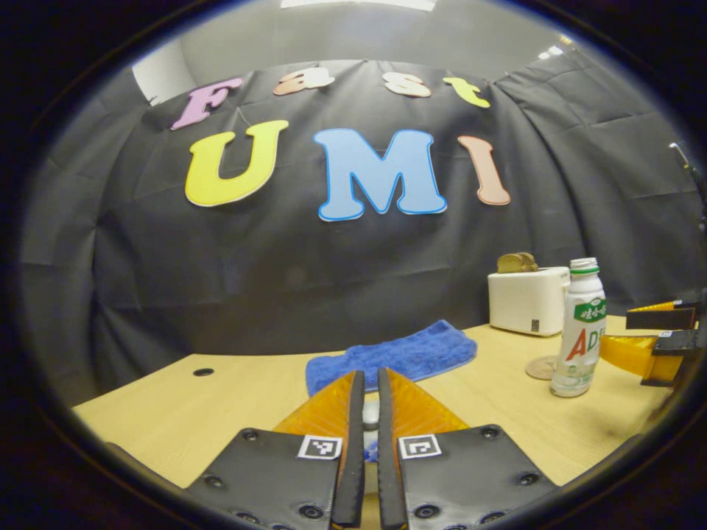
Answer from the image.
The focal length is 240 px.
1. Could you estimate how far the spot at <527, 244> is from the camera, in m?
0.661 m.
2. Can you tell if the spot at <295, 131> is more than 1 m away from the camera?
No.
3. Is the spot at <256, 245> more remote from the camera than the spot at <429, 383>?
Yes.
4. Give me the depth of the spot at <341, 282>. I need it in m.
0.620 m.
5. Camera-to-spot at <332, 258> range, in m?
0.619 m.
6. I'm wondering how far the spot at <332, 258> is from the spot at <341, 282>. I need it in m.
0.075 m.
